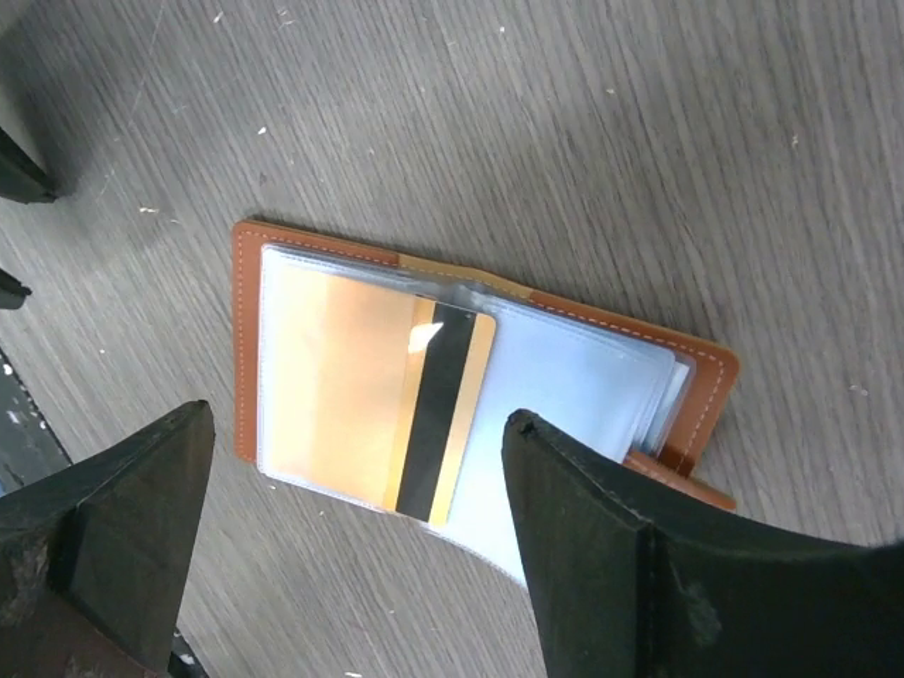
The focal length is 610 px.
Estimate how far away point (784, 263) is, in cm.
16.1
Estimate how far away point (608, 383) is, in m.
0.179
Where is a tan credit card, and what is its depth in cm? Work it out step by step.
Location: (380, 352)
Edge pixels: (263, 367), (471, 422)
Size in pixels = sqrt((471 - 263)**2 + (422 - 367)**2) = 215 px
True size ~ 7.4 cm
Distance from the camera = focal length * true size / size in pixels = 610 * 7.4 / 215 = 21.0 cm
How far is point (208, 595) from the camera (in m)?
0.307
